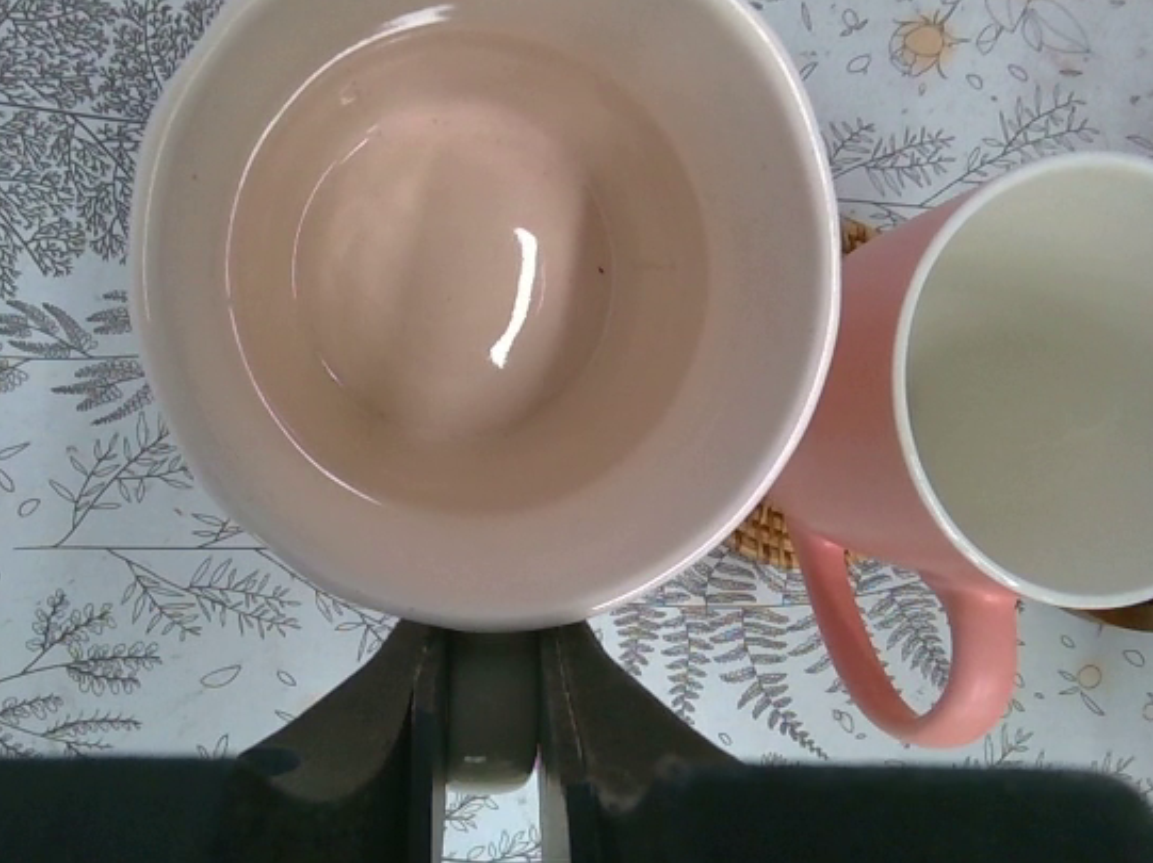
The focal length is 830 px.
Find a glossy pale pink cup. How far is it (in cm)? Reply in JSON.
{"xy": [994, 446], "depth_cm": 20.1}
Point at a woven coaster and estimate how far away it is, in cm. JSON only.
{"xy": [761, 535], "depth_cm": 24.9}
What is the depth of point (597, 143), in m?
0.125
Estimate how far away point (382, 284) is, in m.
0.131
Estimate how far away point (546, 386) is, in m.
0.138
